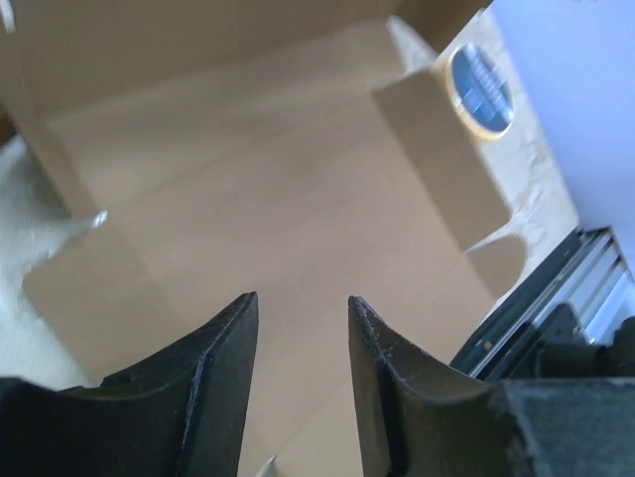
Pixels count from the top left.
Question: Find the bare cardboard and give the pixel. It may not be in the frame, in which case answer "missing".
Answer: 268,189

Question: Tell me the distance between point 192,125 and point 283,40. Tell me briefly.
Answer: Straight line: 10.4 cm.

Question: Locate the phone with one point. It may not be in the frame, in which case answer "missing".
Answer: missing

